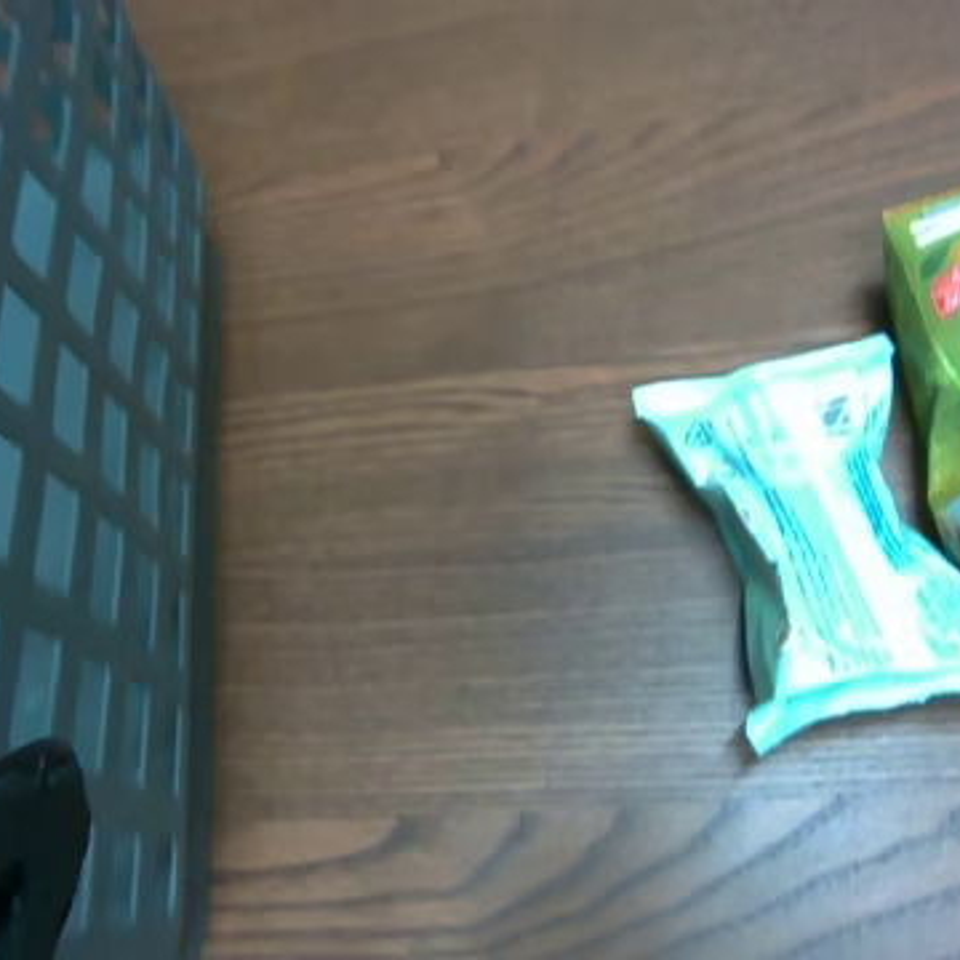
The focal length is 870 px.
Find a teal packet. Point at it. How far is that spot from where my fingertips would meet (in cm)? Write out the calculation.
Where the fingertips would meet: at (514, 789), depth: about 9.5 cm
Teal packet: at (878, 636), depth: about 24.0 cm
Forward = object depth - fingertip depth = 24.0 - 9.5 = 14.5 cm
Right of the fingertips: about 10.0 cm
Down from the fingertips: about 0.9 cm
Total distance = sqrt(forward^2 + right^2 + down^2) = sqrt(14.5^2 + 10.0^2 + 0.9^2) = 17.6 cm
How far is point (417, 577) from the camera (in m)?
0.310
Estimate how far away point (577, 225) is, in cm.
36.6
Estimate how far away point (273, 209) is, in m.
0.399
